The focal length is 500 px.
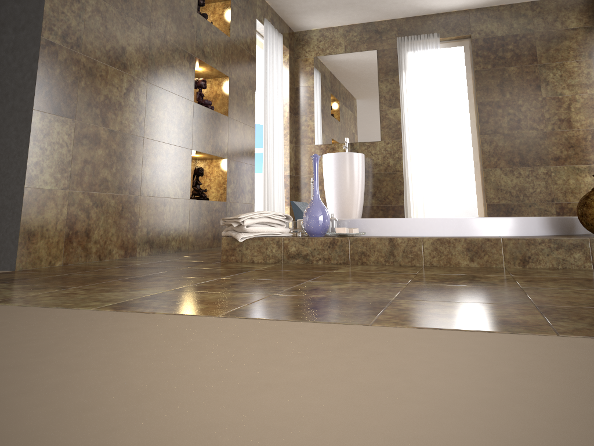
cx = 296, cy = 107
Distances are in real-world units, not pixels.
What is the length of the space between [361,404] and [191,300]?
838 mm

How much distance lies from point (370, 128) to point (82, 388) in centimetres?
519

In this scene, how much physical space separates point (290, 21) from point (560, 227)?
13.4 ft

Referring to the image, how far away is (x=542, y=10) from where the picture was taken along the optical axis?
5.38 m

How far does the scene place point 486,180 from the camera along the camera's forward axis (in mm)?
5199

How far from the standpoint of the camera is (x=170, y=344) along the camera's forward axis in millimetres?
851

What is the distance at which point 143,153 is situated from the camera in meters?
3.10

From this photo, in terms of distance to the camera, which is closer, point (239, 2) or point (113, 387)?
point (113, 387)

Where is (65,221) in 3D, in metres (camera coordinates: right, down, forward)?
(-1.13, 0.56, 2.45)

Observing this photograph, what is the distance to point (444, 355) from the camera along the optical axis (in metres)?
0.76

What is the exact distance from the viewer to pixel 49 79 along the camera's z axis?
7.96 feet

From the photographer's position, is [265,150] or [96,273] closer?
[96,273]

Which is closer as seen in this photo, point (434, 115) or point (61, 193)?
point (61, 193)

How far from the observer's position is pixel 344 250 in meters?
2.35

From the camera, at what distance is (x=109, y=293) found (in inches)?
57.0

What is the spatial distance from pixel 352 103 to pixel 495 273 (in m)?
3.97

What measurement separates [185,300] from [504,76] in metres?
4.83

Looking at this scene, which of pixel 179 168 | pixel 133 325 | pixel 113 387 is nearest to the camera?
pixel 113 387

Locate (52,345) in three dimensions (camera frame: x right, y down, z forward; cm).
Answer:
(-41, 40, 85)

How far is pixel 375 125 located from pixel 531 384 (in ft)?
16.7

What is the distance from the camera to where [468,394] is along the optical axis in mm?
593

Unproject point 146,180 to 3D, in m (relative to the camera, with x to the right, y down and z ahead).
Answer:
(-0.93, 0.45, 3.10)

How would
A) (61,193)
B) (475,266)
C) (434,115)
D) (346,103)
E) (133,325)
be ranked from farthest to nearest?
(346,103) → (434,115) → (61,193) → (475,266) → (133,325)
